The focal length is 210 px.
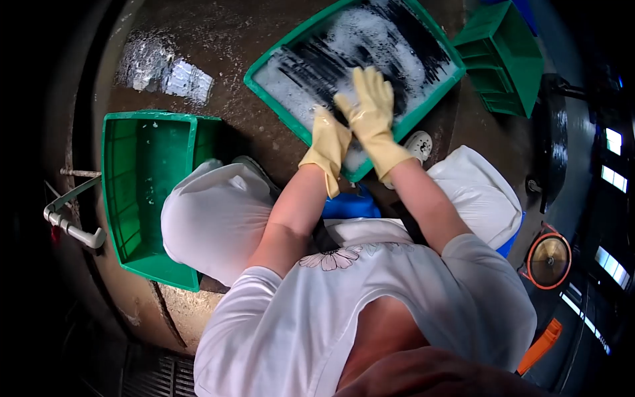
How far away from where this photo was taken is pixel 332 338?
156 millimetres

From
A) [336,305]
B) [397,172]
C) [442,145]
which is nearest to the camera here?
[336,305]

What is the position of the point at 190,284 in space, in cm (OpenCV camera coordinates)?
(-40.0, 26.0, 50.6)

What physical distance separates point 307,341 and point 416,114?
530 millimetres

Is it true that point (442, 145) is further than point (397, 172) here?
Yes

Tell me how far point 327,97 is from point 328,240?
29.8 centimetres

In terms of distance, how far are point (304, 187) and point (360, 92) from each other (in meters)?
0.250

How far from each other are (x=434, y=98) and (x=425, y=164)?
33.3 centimetres

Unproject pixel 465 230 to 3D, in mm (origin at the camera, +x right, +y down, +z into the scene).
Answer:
(251, 53, 278)

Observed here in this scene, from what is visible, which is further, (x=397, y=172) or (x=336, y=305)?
(x=397, y=172)

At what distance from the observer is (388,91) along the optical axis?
42.4 cm

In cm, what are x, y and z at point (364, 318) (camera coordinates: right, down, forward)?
(4.9, 13.0, 19.1)

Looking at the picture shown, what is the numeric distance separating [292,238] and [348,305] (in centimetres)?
14.6

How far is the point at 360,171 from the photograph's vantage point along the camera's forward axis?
1.561ft

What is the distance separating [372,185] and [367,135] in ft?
1.020

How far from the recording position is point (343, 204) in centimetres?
54.1

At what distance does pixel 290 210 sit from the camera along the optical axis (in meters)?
0.325

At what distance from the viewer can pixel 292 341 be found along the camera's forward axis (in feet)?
0.486

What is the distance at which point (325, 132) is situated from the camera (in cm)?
39.1

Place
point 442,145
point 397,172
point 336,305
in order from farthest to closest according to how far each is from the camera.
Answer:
point 442,145 → point 397,172 → point 336,305

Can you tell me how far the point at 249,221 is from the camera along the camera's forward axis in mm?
302

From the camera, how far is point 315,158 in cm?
35.7
